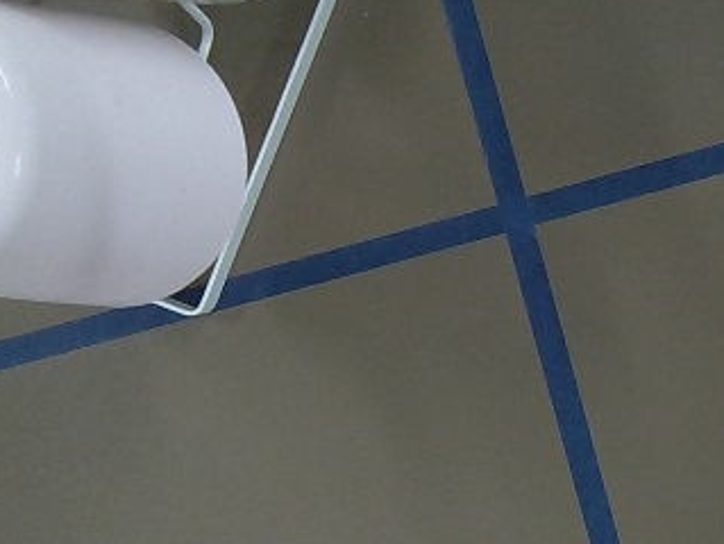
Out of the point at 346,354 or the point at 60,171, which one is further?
the point at 346,354

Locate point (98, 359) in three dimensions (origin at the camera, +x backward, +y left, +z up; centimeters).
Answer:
(-37.9, 9.0, -3.1)

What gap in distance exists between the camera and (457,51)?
0.359 m

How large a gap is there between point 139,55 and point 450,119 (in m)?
0.133

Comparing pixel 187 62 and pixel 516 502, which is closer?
pixel 187 62

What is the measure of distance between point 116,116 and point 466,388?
168mm

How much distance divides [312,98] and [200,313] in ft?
0.273

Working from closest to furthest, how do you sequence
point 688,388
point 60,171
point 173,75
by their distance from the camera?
point 60,171 < point 173,75 < point 688,388

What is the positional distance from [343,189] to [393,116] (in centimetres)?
3.0

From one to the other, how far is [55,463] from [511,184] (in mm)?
186

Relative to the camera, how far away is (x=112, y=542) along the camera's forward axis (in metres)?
0.379

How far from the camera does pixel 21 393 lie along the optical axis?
1.257 ft

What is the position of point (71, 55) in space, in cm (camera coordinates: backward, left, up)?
(-23.1, 6.0, 4.5)

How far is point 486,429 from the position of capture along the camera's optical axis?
0.359m

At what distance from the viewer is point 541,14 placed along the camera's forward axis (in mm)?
355

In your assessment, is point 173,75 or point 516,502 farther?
point 516,502

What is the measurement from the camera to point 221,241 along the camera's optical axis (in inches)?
11.00

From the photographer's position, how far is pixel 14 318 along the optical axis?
384mm

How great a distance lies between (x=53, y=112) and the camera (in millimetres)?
220

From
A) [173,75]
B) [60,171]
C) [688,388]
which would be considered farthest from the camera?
[688,388]

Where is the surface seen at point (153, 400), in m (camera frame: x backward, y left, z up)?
(-0.376, 0.072, -0.045)

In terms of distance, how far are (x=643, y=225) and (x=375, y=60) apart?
107 mm

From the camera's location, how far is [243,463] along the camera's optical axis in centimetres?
37.2
